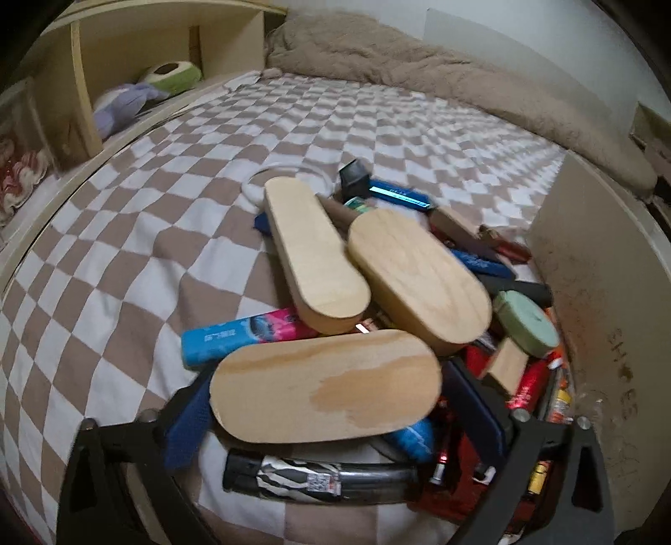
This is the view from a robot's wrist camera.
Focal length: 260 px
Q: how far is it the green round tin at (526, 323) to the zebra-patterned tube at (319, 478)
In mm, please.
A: I get 129 mm.
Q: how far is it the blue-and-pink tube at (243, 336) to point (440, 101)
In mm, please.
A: I get 846 mm.
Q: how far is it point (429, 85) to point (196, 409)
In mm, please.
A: I get 950 mm.
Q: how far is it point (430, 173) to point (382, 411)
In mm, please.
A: I get 289 mm.
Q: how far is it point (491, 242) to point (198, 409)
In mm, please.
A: I get 214 mm.
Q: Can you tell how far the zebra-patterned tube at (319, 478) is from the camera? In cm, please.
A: I'd estimate 8.1 cm.
